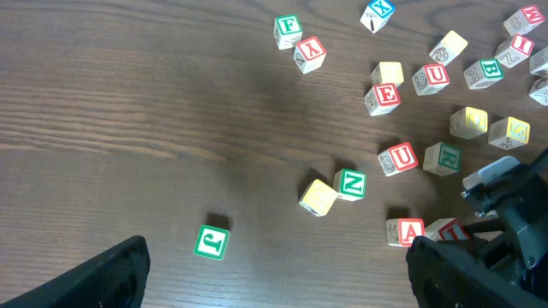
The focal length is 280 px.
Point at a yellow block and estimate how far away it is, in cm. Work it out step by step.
Position in the image: (320, 195)
Edges: (310, 210), (327, 185)
Size in the image = sqrt((327 - 310)^2 + (210 - 185)^2) = 30 px
Real size: about 3.4 cm
Distance from the camera = focal length * real size / size in the image = 280 * 3.4 / 30 = 31.7 cm
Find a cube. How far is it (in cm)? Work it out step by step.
Position in the image: (451, 45)
Edges: (441, 41), (456, 56)
Size in the image = sqrt((456 - 441)^2 + (56 - 41)^2) = 21 px
Real size: about 3.0 cm
Distance from the camera = focal length * real size / size in the image = 280 * 3.0 / 21 = 40.0 cm
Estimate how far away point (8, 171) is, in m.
0.31
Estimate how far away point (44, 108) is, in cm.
33.6
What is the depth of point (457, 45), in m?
0.38
